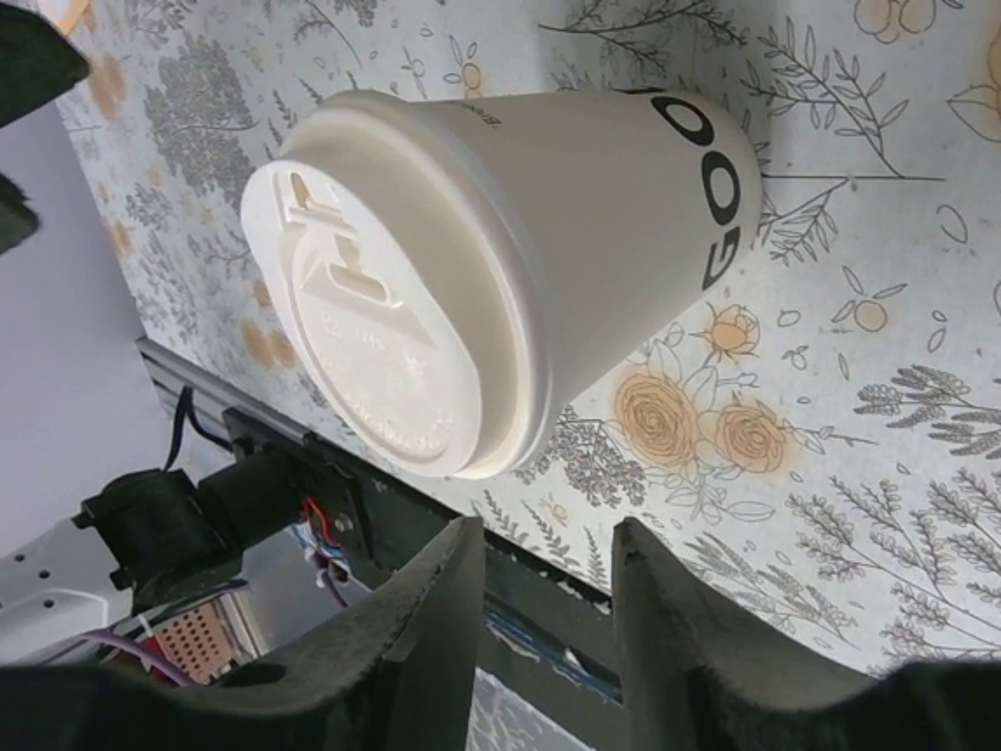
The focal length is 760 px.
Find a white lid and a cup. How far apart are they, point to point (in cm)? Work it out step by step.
White lid: pixel (402, 310), depth ≈ 15.0 cm
Cup: pixel (490, 236), depth ≈ 13.8 cm
Difference across the image ≈ 2.2 cm
Depth difference = 15.0 − 13.8 = 1.2 cm
Distance = √(difference across the image² + depth difference²) = √(2.2² + 1.2²) = 2.5 cm
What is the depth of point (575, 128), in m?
0.172
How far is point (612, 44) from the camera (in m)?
0.233
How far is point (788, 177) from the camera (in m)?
0.213
